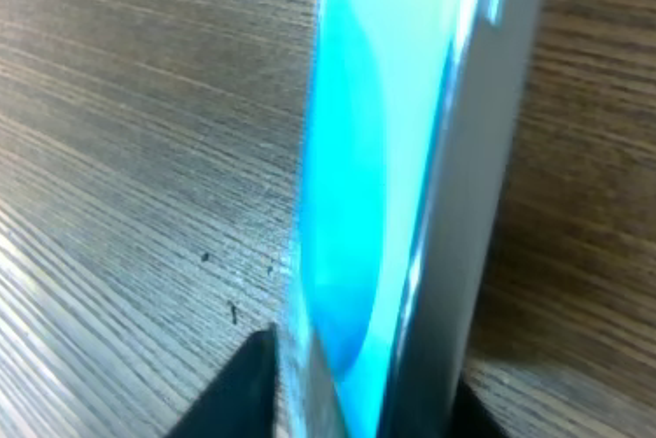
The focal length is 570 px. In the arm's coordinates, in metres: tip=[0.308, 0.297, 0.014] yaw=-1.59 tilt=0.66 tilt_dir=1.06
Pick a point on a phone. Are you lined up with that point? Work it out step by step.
Phone: pixel (387, 151)
Spot straight below the gripper: (410, 306)
Gap right in the image ≈ 0.010 m (measured parallel to the ground, though from here the point appears left of the landing spot)
Gap up in the image ≈ 0.035 m
Image right, in the arm's axes = (cos(yaw), sin(yaw)) = (cos(-1.59), sin(-1.59)) = (-0.019, -1.000)
Image up, in the arm's axes = (-sin(yaw), cos(yaw)) = (1.000, -0.019)
Move = gap right × image right + gap up × image up = 0.010 × (-0.019, -1.000) + 0.035 × (1.000, -0.019) = (0.035, -0.011) m
Target = tip + move = (0.308, 0.297) + (0.035, -0.011) = (0.343, 0.286) m
Length of the move = √(0.035² + (-0.011)²) = 0.037 m
Lined up (within 0.02 m)? 0.037 ≥ 0.02, so no
